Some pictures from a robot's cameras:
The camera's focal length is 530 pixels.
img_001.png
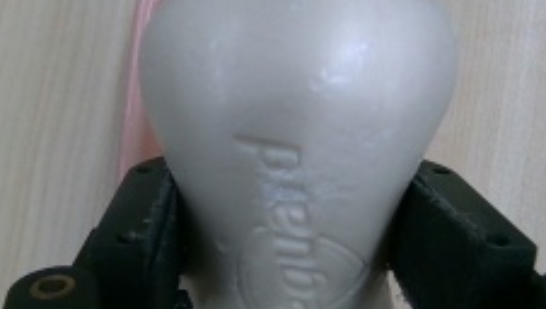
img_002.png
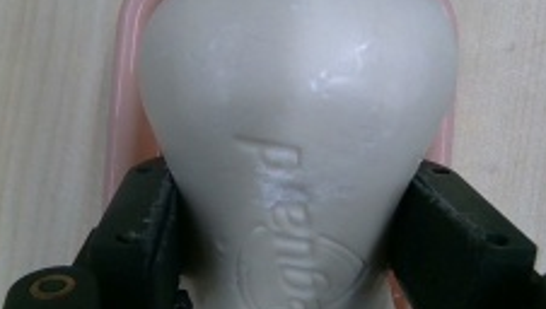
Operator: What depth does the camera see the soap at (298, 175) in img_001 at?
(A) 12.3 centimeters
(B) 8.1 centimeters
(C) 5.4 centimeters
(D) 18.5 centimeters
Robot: B
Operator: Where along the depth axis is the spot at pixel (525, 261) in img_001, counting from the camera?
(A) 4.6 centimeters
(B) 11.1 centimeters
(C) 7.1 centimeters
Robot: C
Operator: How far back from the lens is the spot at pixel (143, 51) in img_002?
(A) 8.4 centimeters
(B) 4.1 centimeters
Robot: A
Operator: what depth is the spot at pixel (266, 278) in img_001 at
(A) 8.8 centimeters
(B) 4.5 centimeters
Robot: A
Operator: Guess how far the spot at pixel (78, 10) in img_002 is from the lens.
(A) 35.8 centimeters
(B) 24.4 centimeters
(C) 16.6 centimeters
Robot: C
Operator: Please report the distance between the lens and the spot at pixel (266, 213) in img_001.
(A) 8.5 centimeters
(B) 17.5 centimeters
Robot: A
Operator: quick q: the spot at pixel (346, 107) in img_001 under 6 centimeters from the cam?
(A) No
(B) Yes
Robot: A
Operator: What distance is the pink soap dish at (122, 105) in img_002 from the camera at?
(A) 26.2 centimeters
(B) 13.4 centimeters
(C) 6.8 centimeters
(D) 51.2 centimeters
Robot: B
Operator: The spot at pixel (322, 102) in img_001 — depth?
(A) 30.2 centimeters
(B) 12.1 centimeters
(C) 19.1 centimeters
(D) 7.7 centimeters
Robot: D
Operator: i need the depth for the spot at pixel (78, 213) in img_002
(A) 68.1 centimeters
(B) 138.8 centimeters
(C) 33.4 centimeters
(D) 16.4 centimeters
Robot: D
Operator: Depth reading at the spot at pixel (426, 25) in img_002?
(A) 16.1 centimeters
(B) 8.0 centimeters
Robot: B
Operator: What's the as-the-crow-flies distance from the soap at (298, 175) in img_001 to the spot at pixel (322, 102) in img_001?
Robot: 1.2 centimeters
